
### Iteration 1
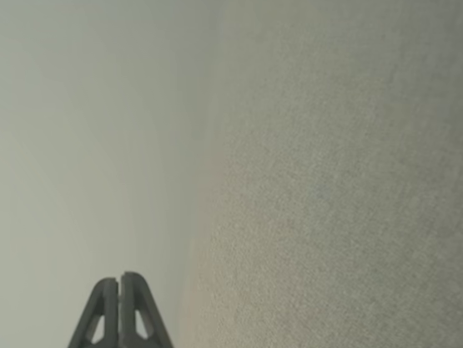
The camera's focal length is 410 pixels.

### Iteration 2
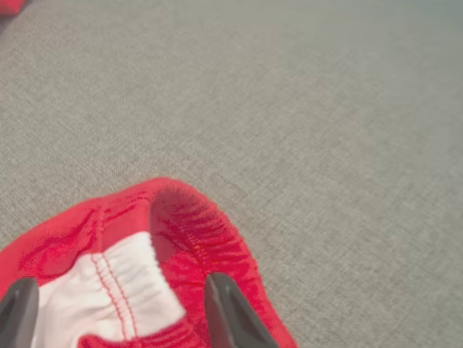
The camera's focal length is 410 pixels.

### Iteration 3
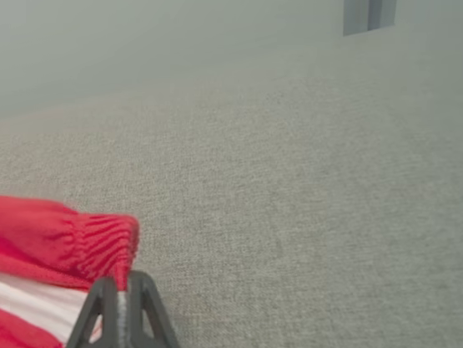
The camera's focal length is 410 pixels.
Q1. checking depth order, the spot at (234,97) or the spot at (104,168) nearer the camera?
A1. spot at (104,168)

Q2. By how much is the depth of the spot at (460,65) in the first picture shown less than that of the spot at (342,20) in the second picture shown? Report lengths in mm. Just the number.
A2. 84

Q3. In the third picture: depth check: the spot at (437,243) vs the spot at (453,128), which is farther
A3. spot at (453,128)

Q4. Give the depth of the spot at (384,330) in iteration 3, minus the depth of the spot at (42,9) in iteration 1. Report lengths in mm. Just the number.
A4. -482

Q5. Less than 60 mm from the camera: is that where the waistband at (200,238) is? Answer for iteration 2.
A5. no

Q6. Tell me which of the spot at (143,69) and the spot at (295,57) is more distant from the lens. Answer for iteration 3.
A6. spot at (143,69)

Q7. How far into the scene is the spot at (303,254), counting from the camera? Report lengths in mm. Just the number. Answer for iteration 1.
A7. 249

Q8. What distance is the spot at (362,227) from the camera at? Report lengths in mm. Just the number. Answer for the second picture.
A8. 165

